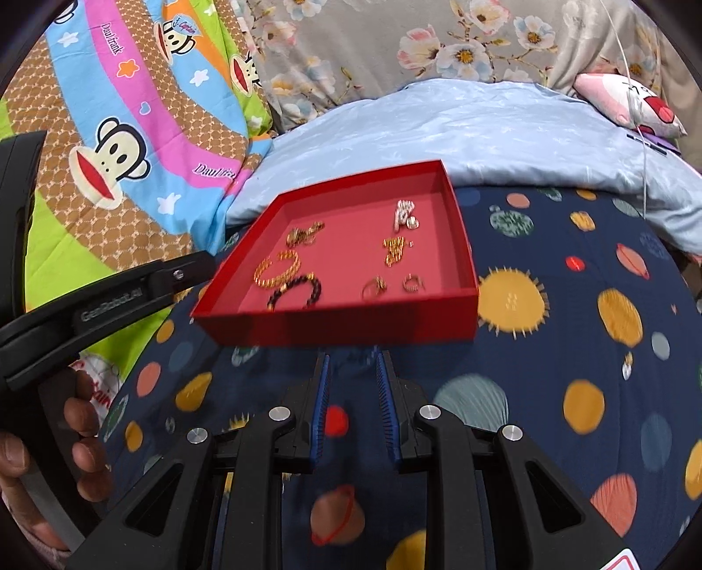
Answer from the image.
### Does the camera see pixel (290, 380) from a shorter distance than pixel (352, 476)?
No

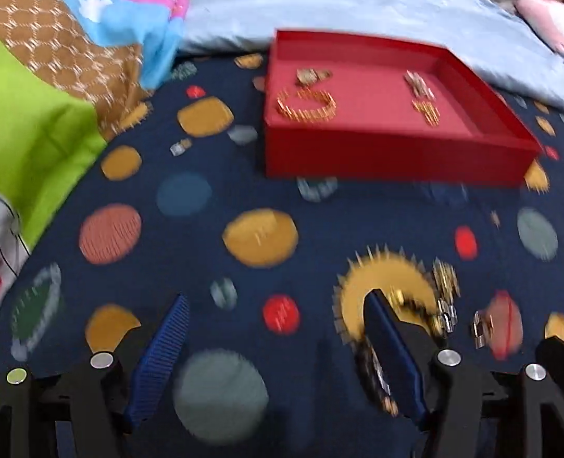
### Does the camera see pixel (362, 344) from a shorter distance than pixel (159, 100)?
Yes

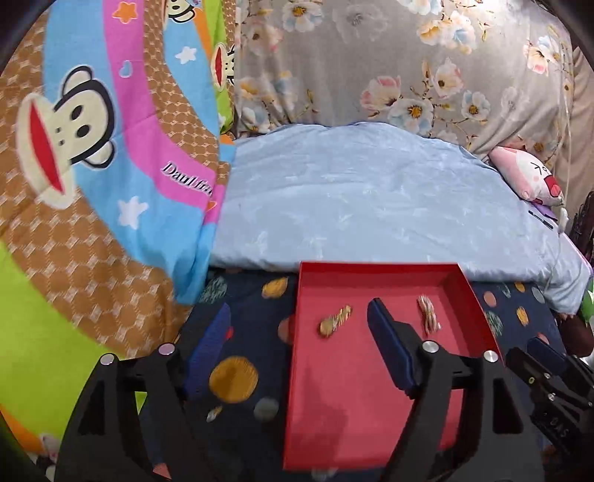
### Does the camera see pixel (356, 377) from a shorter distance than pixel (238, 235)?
Yes

